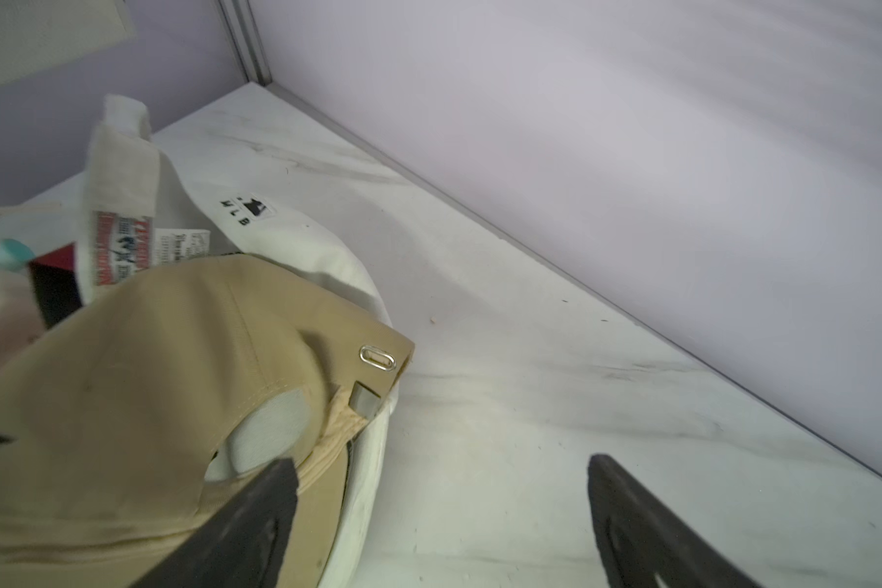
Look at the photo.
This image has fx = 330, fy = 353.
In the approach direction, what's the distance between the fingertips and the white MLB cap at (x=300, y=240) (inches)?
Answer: Approximately 6.3 inches.
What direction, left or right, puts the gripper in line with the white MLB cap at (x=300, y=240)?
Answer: The answer is left.
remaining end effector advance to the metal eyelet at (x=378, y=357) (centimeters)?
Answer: Something like 10.0 centimeters.
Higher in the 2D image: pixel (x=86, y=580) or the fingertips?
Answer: The fingertips are higher in the 2D image.
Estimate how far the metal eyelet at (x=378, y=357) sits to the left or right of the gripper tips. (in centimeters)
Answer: 3.8 centimeters to the left.
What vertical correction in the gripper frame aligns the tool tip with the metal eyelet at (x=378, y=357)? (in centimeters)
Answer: Move 3.9 centimeters down.
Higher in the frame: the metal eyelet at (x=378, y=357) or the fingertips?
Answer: The metal eyelet at (x=378, y=357) is higher in the frame.
